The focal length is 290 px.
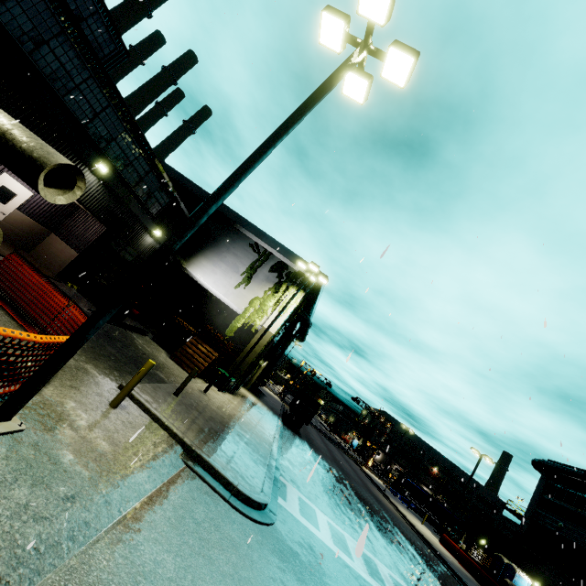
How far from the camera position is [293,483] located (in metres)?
12.6

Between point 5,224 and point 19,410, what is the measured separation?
13.5 meters

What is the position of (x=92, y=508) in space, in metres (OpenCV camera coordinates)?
(-2.85, 3.06, 4.16)

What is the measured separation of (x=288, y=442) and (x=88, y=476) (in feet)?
60.4

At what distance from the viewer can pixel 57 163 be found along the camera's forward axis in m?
6.61

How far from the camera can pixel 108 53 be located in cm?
1359

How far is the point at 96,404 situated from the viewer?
6.69 metres

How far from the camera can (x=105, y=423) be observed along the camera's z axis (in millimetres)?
6258

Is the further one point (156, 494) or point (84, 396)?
point (84, 396)

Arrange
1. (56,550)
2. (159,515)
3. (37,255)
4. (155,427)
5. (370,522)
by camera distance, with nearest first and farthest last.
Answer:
1. (56,550)
2. (159,515)
3. (155,427)
4. (37,255)
5. (370,522)

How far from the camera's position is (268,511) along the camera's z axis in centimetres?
823

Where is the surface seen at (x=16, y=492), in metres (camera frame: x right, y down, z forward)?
(-3.35, 2.42, 3.55)

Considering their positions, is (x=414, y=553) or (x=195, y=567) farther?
(x=414, y=553)

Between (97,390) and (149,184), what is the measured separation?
12663 mm

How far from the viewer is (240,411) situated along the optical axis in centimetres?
1694

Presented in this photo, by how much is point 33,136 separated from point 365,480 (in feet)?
138

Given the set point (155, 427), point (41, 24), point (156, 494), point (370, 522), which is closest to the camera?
point (156, 494)

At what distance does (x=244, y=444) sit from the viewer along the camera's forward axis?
11.6 meters

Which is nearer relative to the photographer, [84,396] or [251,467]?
[84,396]

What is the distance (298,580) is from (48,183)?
11.0 m

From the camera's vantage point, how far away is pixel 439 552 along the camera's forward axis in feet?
77.0

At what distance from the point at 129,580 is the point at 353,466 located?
44.2 m

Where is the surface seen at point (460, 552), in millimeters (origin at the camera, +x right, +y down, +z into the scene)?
(15060, 23394, 26406)
